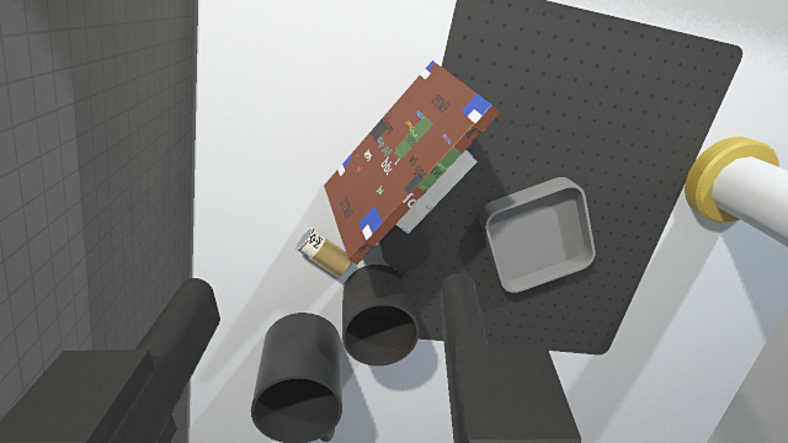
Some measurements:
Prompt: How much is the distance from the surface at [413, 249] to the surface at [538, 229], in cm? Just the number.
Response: 14

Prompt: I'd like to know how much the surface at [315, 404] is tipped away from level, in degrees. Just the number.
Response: 90

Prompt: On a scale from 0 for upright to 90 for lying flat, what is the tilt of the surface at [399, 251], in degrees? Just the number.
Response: 90

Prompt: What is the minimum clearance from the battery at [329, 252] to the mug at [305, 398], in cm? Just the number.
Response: 6

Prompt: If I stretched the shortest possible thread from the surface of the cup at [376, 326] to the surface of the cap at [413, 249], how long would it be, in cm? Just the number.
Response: 1

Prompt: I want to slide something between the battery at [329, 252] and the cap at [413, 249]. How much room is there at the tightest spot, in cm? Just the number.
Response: 3

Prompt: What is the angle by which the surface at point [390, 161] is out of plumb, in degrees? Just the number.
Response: 12

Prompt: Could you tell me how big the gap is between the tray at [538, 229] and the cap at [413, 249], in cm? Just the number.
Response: 6

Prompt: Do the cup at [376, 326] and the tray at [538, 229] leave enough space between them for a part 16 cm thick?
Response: No

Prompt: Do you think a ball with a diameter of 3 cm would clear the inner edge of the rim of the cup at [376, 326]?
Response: Yes

